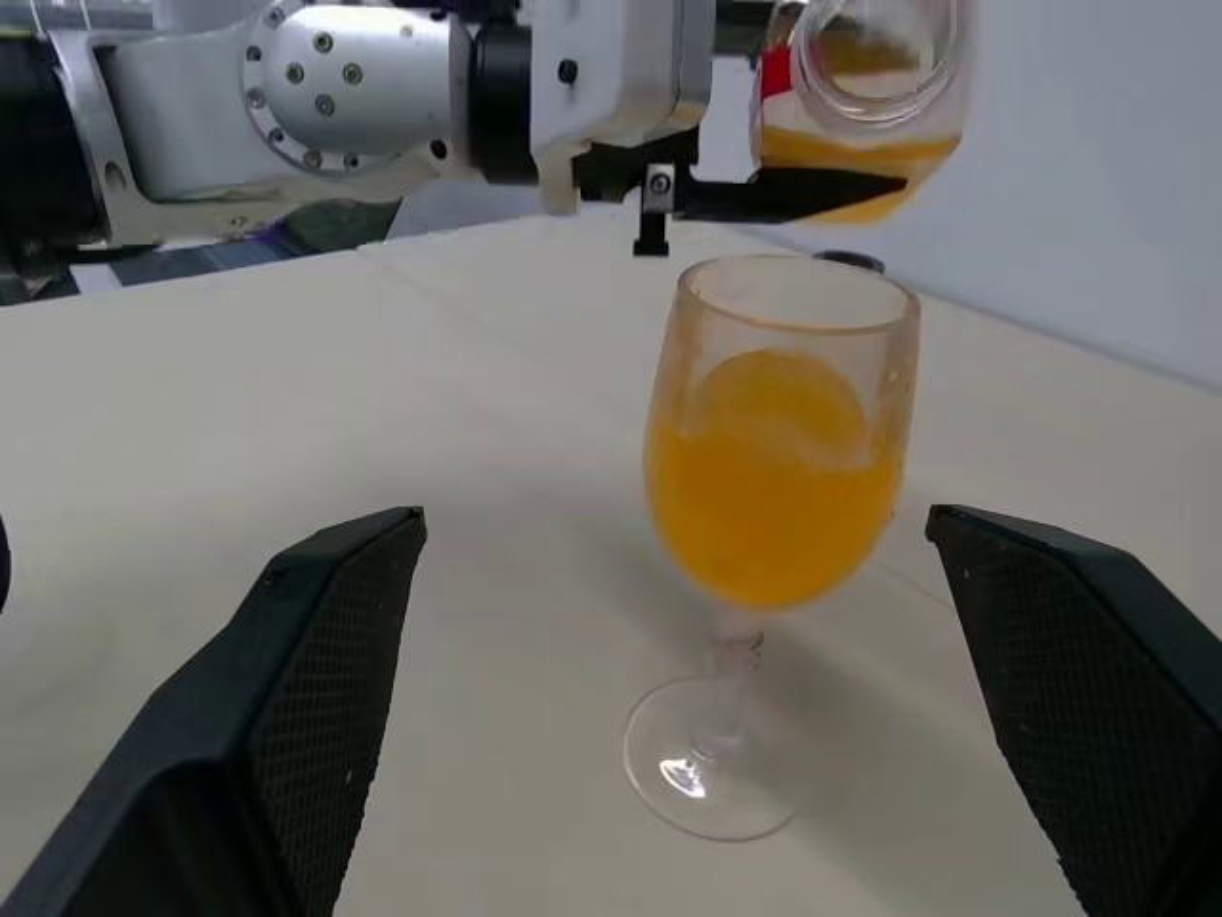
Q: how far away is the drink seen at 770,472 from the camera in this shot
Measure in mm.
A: 172 millimetres or so.
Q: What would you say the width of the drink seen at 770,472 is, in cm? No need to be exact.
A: Close to 6 centimetres.
